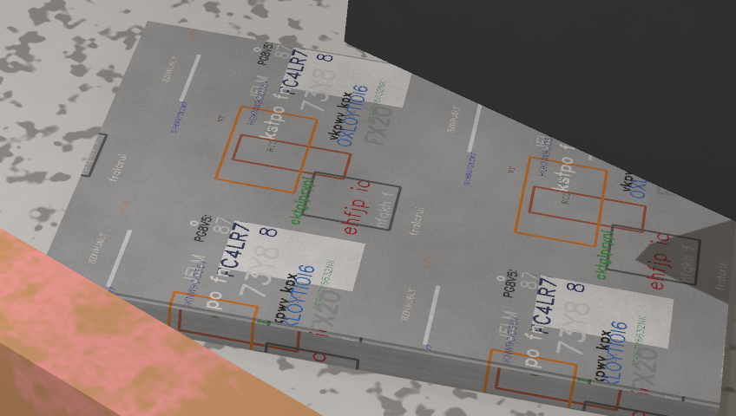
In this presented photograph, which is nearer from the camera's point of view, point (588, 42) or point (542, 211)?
point (588, 42)

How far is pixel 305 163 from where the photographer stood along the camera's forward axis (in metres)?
0.78

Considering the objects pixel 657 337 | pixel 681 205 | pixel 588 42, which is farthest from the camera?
pixel 681 205

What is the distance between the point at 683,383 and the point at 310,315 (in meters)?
0.11

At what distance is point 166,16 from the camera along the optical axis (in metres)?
0.86

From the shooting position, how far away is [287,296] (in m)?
0.73

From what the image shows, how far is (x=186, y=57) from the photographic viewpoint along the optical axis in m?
0.82

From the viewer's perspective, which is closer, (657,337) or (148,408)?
(148,408)

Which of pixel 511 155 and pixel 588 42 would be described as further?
pixel 511 155

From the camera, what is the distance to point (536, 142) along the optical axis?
2.631 ft

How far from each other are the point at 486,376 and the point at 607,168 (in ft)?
0.34

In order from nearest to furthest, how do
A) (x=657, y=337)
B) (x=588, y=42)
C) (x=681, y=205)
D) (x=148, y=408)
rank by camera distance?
(x=148, y=408), (x=588, y=42), (x=657, y=337), (x=681, y=205)

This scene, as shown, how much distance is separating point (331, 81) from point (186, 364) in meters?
0.45

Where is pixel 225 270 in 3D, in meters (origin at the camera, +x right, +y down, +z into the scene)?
(-0.042, 0.019, 0.739)

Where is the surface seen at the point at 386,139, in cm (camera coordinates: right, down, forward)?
(0.6, -2.2, 79.6)

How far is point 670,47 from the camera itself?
23.07 inches

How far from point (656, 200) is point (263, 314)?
13.9cm

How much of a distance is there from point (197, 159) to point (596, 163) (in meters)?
0.13

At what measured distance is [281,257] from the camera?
746 mm

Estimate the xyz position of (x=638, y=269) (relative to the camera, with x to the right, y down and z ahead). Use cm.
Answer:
(8.2, 1.9, 75.6)

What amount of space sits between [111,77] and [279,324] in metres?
0.14

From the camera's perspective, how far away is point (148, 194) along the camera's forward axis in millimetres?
763

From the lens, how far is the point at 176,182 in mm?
769
